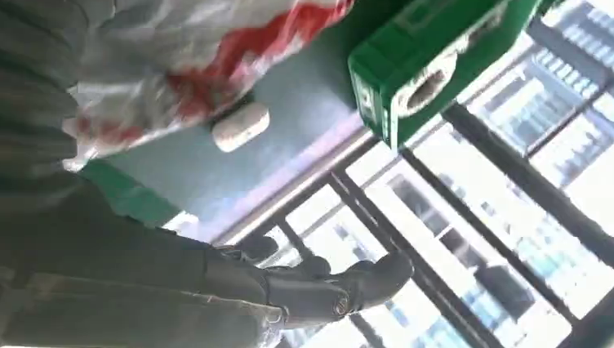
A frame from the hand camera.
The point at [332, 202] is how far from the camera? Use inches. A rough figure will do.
It's about 108 inches away.
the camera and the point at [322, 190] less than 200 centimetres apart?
no
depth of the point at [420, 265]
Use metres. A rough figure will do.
Depth: 2.39 metres.
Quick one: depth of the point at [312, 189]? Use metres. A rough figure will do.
Maybe 2.81 metres.
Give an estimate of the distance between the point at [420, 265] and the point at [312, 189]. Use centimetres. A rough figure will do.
Roughly 98 centimetres in a straight line.
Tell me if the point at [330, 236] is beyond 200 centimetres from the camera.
yes
